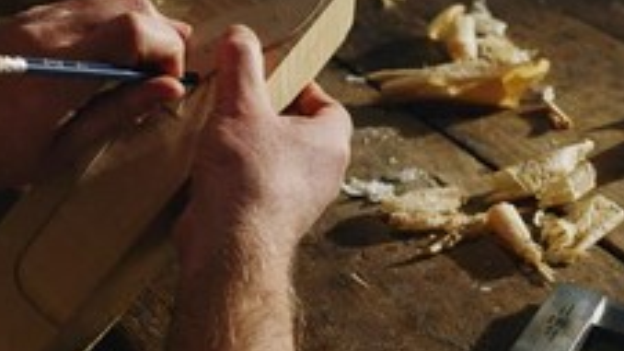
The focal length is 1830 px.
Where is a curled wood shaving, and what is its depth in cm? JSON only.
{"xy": [462, 81], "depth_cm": 109.6}
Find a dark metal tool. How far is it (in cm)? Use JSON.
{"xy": [617, 319], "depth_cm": 89.9}
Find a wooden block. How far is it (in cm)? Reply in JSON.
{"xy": [131, 181], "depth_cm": 95.0}
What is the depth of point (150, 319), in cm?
93.0
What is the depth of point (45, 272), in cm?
94.4
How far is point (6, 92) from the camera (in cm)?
99.0
